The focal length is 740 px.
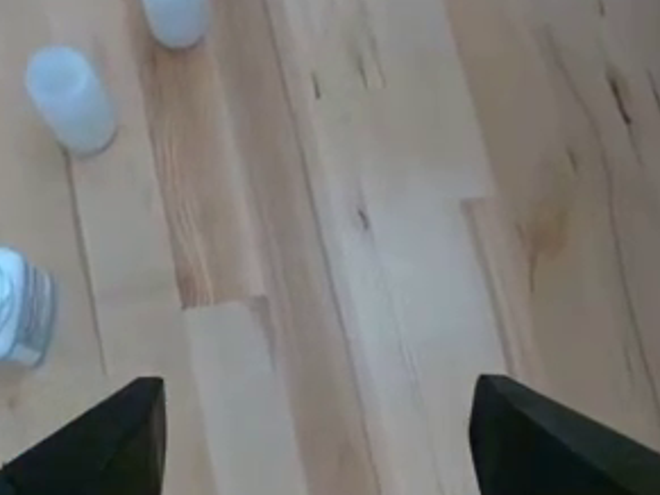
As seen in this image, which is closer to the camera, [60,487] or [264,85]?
[60,487]

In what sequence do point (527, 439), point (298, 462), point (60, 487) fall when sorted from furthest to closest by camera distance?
point (298, 462) > point (527, 439) > point (60, 487)

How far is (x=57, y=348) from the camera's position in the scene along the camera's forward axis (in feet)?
1.18

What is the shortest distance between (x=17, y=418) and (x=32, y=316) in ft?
0.20

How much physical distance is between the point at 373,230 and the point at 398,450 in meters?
0.11

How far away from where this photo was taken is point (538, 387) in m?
0.38

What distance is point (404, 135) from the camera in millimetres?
405

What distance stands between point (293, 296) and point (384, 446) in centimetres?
8.7

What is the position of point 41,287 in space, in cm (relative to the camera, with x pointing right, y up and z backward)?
(-14.2, -1.9, -35.0)

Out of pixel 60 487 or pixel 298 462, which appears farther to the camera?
pixel 298 462

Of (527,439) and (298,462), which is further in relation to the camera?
(298,462)

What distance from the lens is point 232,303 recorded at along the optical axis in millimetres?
374

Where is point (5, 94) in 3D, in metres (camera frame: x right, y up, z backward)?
(-0.176, 0.083, -0.387)

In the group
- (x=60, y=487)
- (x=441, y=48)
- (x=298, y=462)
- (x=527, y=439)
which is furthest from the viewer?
(x=441, y=48)

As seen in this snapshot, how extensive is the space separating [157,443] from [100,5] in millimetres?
364

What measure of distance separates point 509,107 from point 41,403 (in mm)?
291

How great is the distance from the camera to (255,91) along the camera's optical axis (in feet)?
1.32

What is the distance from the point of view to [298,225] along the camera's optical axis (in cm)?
38.7

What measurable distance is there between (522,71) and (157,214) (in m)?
0.21

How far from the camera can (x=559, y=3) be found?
0.43 meters

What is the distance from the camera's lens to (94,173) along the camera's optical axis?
0.38 metres

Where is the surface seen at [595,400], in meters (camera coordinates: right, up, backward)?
(0.133, -0.078, -0.383)

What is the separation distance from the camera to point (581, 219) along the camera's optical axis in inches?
15.93
